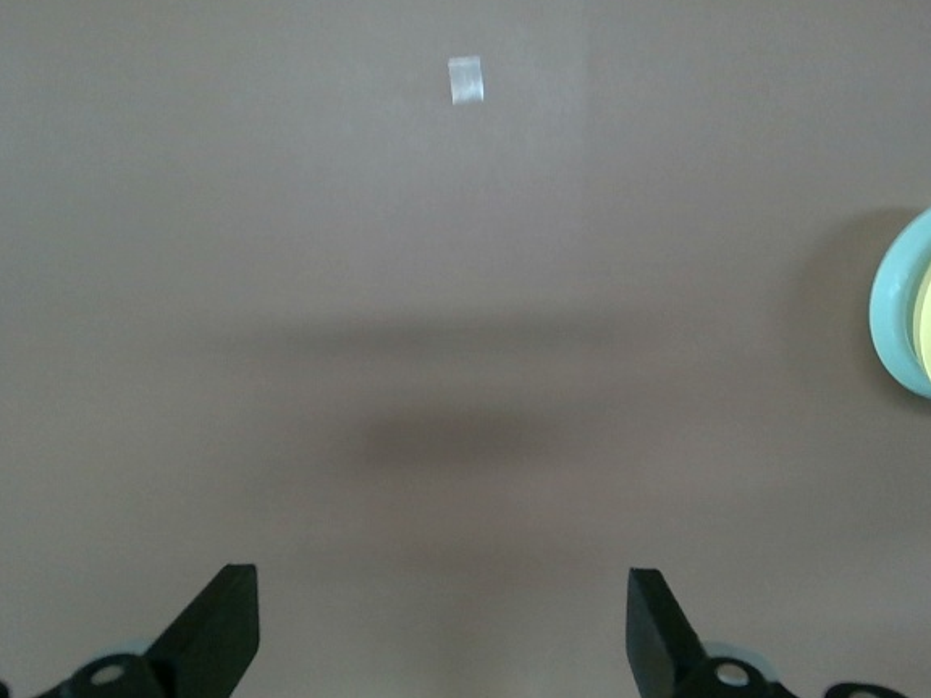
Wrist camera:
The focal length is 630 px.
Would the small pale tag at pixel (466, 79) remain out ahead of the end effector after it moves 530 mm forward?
No
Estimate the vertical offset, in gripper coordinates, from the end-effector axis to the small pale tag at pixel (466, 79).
234 mm up
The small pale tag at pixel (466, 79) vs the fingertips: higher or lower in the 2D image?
Higher
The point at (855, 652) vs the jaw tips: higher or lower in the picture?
Lower
